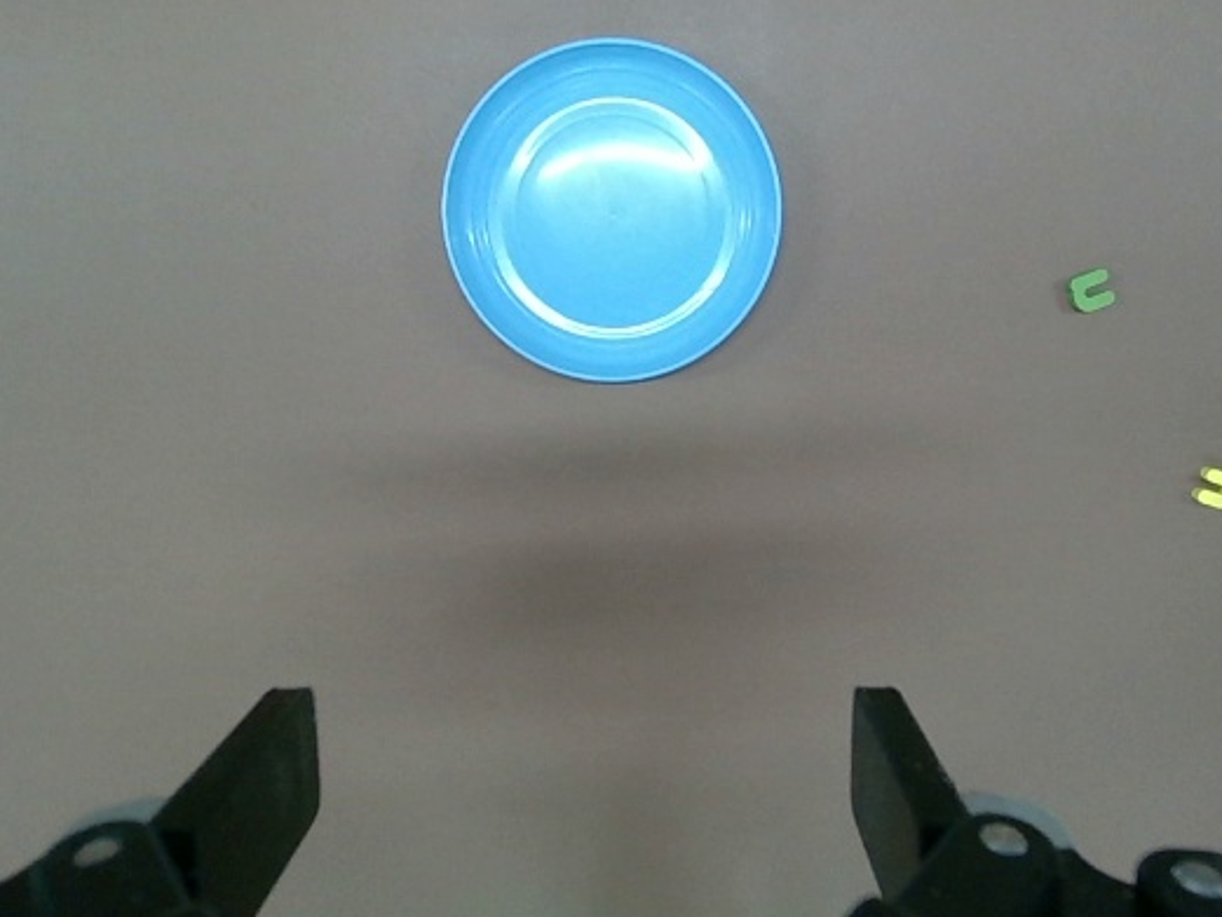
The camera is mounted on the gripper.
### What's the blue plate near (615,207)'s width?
It's about 19.6 centimeters across.

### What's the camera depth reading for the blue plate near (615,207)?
54.7 centimeters or so.

